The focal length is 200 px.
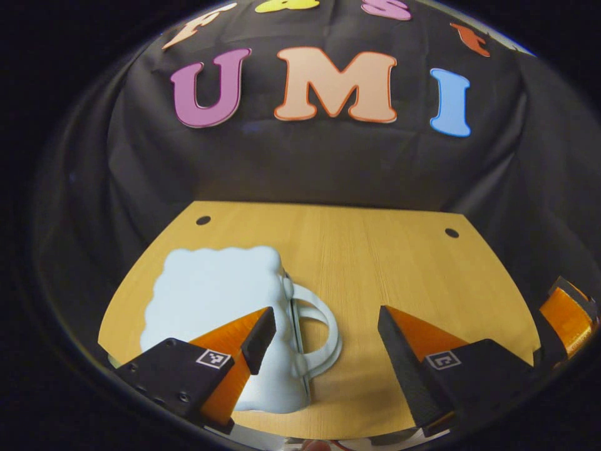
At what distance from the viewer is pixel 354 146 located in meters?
0.513

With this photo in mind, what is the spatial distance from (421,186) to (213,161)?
2.291ft

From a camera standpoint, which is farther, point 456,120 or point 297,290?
point 456,120

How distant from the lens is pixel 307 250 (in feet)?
1.619

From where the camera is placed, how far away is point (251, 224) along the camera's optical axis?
0.597 m

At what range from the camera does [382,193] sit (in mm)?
607

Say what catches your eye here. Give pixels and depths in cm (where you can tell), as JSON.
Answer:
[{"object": "small pale blue suitcase", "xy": [211, 294]}, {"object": "wooden table", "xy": [393, 264], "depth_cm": 44.1}]

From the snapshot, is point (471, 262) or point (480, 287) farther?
point (471, 262)

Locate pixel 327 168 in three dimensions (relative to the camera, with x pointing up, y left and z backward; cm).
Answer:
(19.5, -7.8, -57.4)

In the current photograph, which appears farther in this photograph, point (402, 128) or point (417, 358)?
point (402, 128)

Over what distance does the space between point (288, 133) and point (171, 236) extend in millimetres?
501

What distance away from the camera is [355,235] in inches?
21.33

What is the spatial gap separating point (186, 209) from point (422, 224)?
2.832 feet

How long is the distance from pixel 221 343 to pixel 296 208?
604 mm

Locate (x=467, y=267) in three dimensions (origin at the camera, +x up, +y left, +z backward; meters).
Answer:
(-0.132, -0.452, -0.397)

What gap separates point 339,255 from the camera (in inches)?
18.75

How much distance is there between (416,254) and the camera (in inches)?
18.18

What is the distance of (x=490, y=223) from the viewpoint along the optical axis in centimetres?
55.0
